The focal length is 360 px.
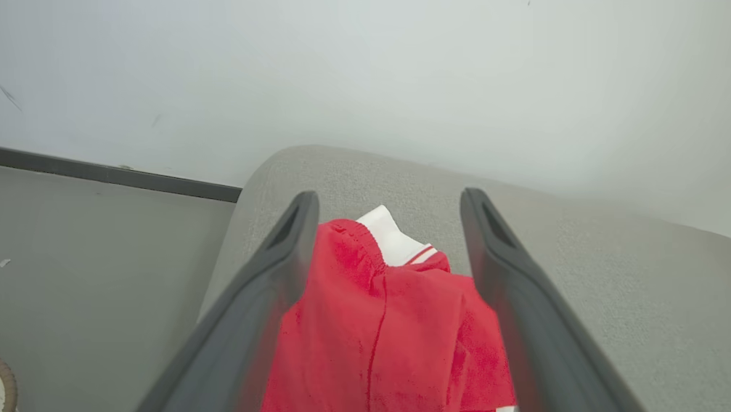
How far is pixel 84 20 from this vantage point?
1.795ft

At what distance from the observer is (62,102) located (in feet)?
2.079

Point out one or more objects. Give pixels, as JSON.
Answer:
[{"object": "fabric", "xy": [385, 336]}]

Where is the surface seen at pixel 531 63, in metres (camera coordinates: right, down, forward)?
(0.305, -0.260, 0.637)

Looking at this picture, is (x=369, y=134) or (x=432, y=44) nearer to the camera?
(x=432, y=44)

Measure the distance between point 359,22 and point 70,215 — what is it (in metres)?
0.648

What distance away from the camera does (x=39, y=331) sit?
0.527 m

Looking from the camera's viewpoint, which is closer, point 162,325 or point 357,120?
point 162,325

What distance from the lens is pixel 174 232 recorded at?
0.727m

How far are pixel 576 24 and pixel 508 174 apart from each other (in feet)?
1.071

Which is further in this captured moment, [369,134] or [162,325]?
[369,134]

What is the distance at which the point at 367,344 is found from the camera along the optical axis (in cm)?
15.2

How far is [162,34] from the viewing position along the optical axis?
57.1cm

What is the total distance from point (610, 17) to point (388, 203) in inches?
21.16

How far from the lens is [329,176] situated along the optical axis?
438 mm

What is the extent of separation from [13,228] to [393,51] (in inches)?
29.21

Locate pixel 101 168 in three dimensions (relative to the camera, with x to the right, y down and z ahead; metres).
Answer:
(-0.542, -0.077, 0.731)

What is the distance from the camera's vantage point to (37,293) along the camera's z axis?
0.563 metres
